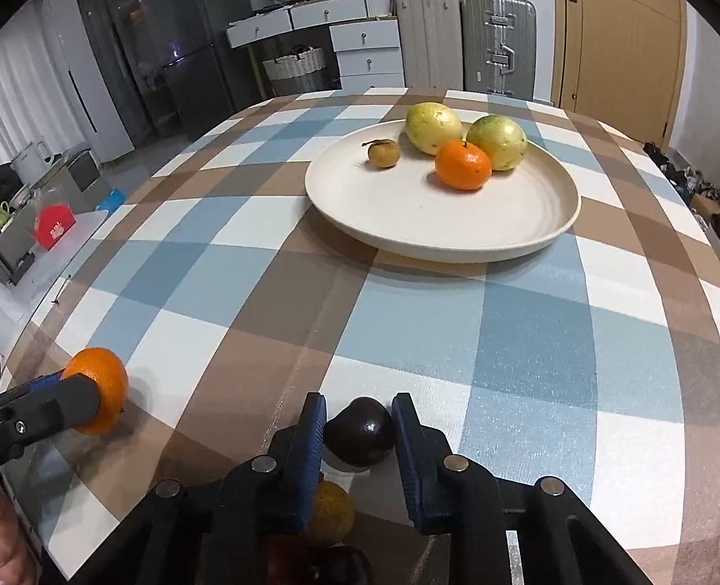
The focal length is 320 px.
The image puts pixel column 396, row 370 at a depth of 6 inches.
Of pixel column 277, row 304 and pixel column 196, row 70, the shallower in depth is pixel column 277, row 304.
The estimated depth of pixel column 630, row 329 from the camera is 5 inches.
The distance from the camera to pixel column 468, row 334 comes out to 6 inches.
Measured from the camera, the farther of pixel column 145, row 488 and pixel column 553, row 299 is pixel column 553, row 299.
